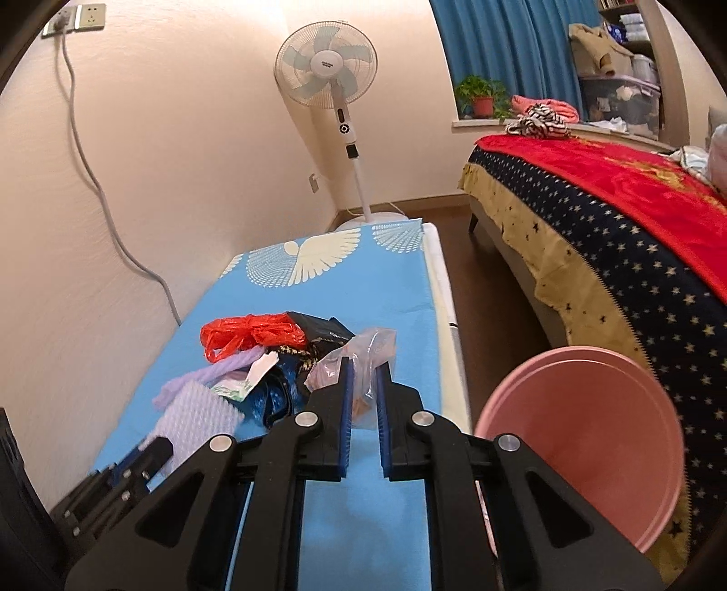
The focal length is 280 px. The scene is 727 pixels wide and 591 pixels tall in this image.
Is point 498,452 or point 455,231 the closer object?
point 498,452

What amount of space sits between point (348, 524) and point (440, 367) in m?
0.169

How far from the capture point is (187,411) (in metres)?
0.177

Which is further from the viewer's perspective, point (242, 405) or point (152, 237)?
point (152, 237)

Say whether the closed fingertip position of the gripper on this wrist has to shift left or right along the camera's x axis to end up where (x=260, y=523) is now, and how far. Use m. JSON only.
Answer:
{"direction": "left", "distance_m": 0.022}

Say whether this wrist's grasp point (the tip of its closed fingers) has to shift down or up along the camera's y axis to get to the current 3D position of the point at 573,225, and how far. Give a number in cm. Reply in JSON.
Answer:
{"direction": "up", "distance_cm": 15.3}

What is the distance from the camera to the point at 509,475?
0.169ft

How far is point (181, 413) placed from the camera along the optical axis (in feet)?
0.563

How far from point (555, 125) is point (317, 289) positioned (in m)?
0.889

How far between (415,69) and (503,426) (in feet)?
5.080

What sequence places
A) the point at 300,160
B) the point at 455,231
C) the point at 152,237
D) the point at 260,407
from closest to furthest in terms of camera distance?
the point at 260,407 → the point at 152,237 → the point at 300,160 → the point at 455,231

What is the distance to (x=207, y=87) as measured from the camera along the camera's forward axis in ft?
1.631

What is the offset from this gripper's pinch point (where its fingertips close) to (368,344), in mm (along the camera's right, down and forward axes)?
(1, -15, 1)

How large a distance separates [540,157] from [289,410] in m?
0.654

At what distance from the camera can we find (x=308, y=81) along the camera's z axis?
0.902 metres

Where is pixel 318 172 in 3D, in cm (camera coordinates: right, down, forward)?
(-23.0, -65.8, 134.1)

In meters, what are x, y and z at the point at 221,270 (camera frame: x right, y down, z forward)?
(-0.334, -0.067, 0.602)

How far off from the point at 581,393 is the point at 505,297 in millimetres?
673

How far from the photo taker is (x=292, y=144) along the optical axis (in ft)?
3.420

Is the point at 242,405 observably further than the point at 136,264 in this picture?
No

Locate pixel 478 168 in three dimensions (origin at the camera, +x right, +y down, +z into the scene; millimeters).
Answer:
(418, -472, 872)

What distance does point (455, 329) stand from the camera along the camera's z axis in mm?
305

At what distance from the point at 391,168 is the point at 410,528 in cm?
154.2

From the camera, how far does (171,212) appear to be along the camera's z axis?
0.441 metres

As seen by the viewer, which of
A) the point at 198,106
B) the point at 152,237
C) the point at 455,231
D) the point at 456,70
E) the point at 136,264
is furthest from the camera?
the point at 456,70

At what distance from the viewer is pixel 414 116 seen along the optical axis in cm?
122.2

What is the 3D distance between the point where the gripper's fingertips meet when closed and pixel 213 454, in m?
0.082
